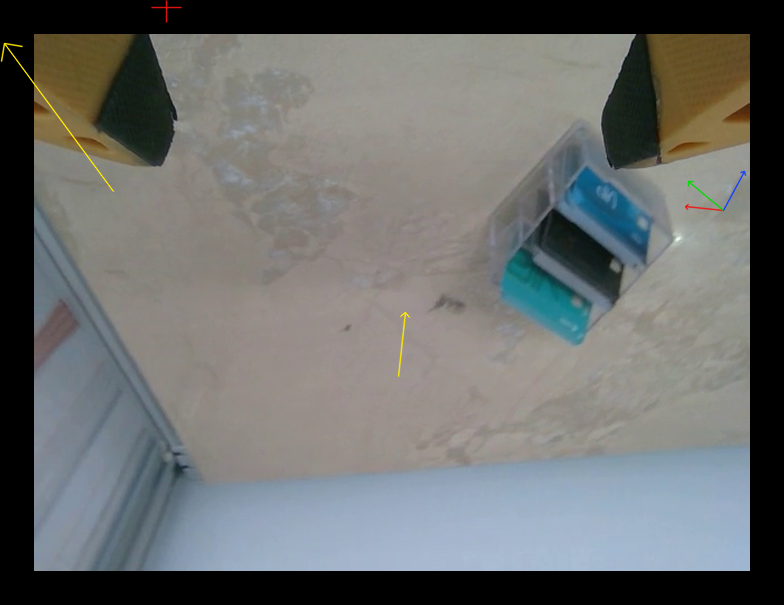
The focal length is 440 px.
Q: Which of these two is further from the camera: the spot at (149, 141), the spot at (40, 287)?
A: the spot at (40, 287)
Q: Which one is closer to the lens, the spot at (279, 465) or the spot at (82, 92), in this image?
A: the spot at (82, 92)
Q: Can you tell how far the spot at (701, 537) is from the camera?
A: 53.7 cm
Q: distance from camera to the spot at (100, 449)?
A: 48.4 cm
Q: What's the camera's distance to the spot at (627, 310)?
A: 42.5 cm
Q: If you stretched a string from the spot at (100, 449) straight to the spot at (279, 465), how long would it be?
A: 19.9 cm
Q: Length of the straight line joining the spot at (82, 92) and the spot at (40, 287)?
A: 45.1 cm
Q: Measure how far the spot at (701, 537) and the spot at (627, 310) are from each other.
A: 33.8 cm
